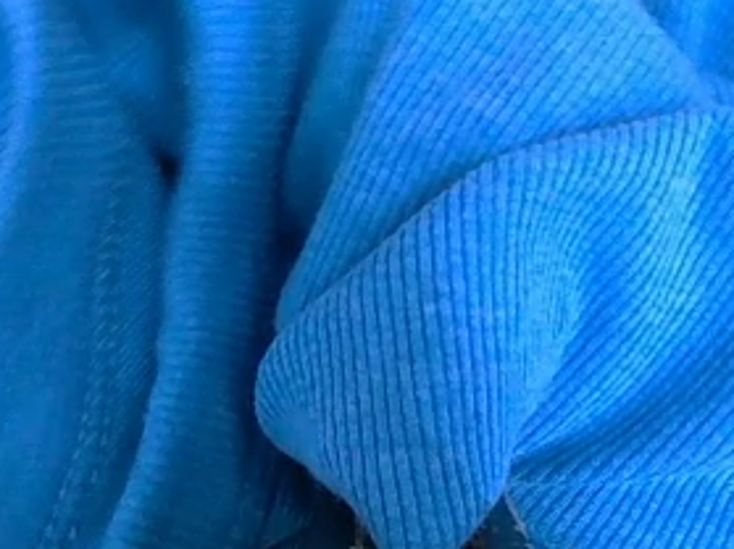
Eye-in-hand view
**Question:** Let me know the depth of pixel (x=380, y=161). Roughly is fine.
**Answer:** ~13 centimeters.

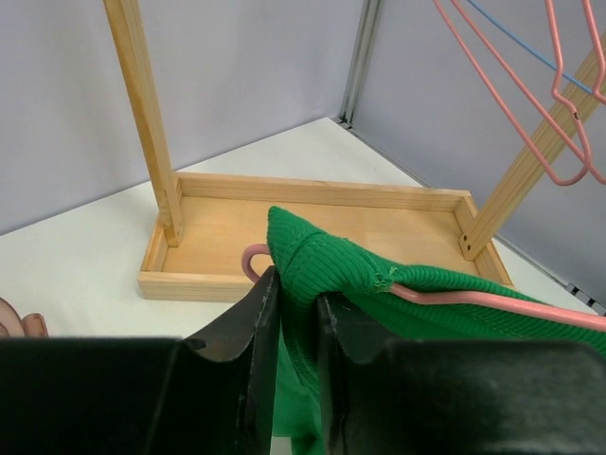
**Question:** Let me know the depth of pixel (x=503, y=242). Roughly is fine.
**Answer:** ~76 centimeters.

